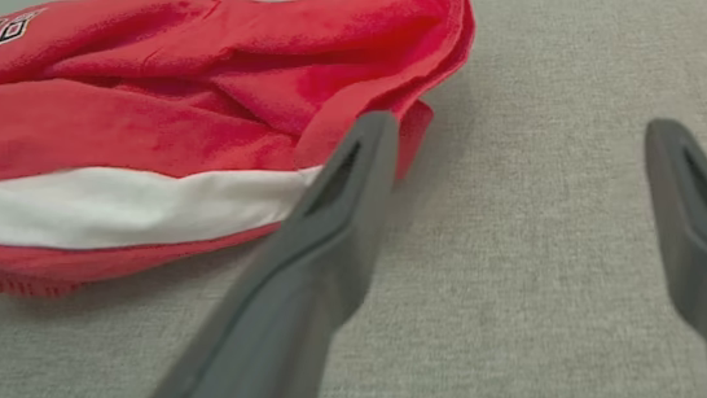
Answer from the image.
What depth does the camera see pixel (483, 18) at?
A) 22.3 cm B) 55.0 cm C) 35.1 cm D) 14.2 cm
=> C
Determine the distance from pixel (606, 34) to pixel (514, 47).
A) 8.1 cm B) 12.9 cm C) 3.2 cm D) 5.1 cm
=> D
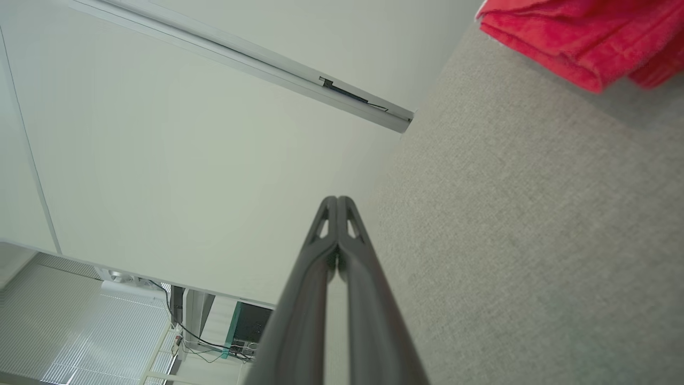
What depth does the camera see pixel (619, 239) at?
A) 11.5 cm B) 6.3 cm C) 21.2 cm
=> A
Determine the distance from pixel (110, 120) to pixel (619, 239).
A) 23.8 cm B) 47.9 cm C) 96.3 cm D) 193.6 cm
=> C
